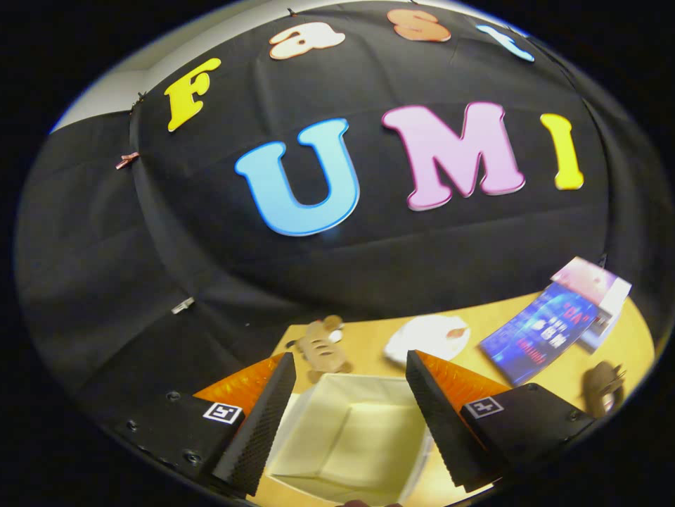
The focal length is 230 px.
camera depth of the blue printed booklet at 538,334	0.32 meters
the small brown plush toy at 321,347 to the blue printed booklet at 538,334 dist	0.54 meters
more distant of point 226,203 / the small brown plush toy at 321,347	Point 226,203
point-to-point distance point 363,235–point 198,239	0.59 meters
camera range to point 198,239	0.74 meters
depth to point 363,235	0.63 meters
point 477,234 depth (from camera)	0.56 meters
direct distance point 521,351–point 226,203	0.90 meters
